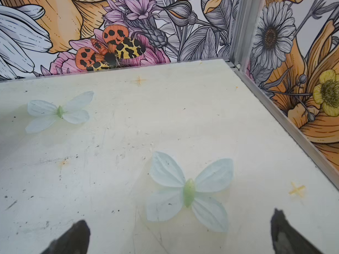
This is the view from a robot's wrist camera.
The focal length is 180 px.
* **tool tip to the pale printed butterfly @ 188,192 (cm):** 11.2
